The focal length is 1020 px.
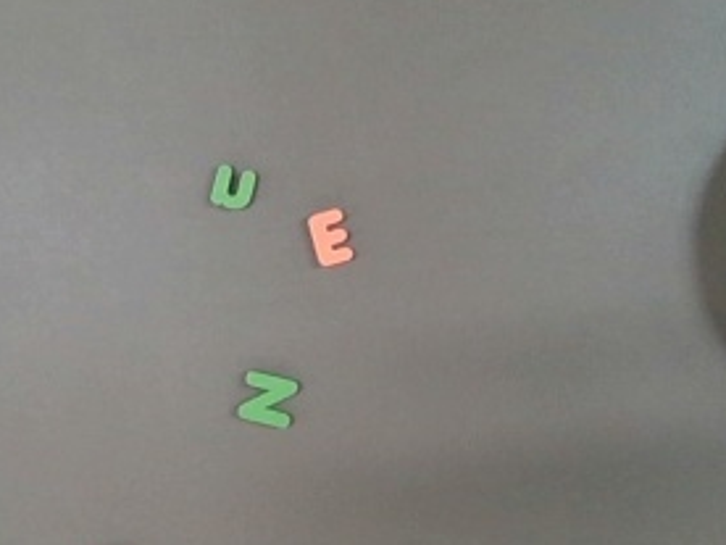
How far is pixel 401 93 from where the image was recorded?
0.63m

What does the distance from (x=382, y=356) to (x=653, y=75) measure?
229mm

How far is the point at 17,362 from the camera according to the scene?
1.971 feet

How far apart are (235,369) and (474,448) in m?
0.15

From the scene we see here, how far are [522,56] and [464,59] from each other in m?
0.03

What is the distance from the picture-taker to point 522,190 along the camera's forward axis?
63.4 cm

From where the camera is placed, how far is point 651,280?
2.107 ft

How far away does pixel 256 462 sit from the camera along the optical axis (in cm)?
61.7

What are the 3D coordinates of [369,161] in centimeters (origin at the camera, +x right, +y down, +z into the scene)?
(0.2, -6.5, 62.4)

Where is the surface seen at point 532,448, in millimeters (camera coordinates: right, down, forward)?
(100, 107, 635)

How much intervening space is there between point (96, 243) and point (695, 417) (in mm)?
376

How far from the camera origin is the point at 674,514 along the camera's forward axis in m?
0.64

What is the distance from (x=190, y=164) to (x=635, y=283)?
27.5 cm

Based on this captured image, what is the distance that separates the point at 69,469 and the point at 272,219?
0.20m

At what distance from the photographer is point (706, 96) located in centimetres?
64.5

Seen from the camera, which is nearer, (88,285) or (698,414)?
(88,285)

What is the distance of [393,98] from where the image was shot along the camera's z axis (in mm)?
625

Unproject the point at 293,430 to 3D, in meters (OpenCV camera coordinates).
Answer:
(-0.044, 0.096, 0.619)

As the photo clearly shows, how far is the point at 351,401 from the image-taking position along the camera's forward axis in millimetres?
623
